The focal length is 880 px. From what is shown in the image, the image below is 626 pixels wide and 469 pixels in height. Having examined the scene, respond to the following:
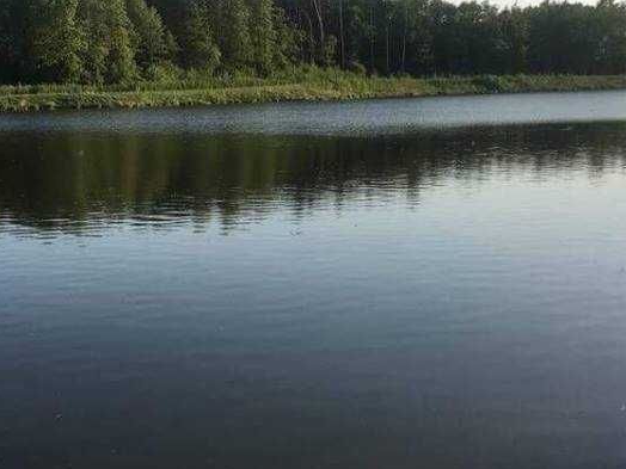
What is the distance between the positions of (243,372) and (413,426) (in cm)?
268

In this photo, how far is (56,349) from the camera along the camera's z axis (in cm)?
1271

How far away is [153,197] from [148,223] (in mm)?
5058

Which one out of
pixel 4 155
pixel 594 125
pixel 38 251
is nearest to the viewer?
pixel 38 251

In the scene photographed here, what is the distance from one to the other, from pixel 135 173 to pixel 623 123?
40.2 m

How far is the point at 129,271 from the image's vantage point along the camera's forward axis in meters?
17.8

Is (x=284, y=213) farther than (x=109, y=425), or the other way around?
(x=284, y=213)

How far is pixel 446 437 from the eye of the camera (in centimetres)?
985

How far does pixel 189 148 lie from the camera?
144 feet

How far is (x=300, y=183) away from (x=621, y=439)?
22.7m

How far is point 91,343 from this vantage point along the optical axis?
1299cm

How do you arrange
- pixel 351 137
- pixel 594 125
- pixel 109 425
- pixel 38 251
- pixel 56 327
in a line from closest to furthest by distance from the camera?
pixel 109 425 → pixel 56 327 → pixel 38 251 → pixel 351 137 → pixel 594 125

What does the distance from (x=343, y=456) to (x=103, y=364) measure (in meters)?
4.27

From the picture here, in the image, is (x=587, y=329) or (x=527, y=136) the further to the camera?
(x=527, y=136)

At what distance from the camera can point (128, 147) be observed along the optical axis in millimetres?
44299

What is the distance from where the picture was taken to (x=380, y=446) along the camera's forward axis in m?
9.54

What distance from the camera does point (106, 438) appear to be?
31.4ft

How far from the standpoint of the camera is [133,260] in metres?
18.8

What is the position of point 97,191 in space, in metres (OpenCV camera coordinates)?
(-7.29, -1.46, 29.49)

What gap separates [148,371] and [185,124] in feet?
169

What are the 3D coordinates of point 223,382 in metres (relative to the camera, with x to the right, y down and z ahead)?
(-1.16, 1.94, 11.39)

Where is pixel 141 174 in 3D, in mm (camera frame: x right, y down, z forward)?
(-6637, -2309, 33939)

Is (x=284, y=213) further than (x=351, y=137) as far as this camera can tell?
No
